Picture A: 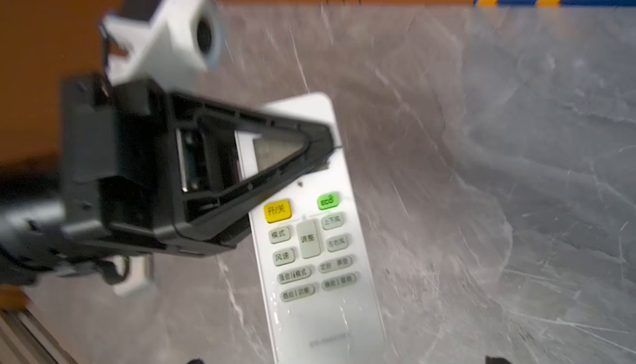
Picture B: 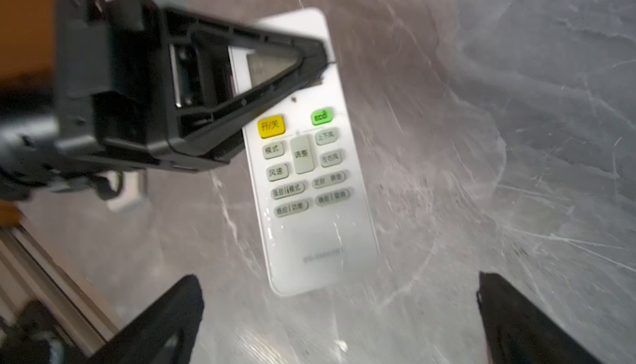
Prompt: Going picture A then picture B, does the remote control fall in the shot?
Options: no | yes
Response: no

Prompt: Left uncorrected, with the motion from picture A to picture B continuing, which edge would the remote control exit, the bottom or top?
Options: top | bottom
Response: top

